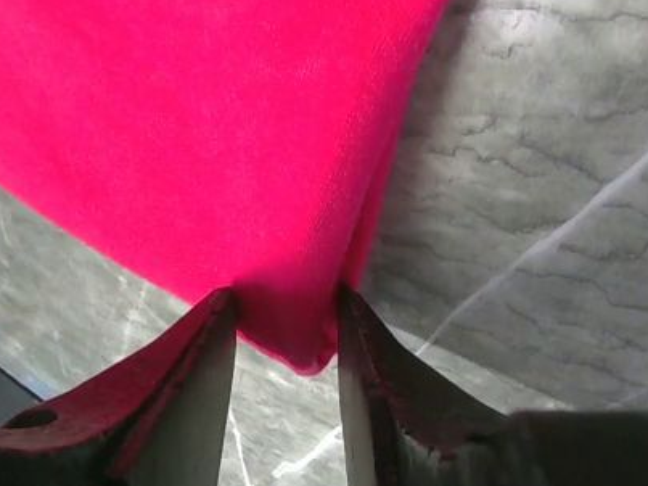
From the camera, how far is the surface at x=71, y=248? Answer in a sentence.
It's about 23.0 cm away.
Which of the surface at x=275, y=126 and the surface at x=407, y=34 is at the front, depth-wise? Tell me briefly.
the surface at x=407, y=34
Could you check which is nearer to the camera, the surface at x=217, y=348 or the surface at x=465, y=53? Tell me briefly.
Looks like the surface at x=465, y=53.
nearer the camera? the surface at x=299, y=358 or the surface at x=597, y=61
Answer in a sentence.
The surface at x=597, y=61 is nearer the lens.
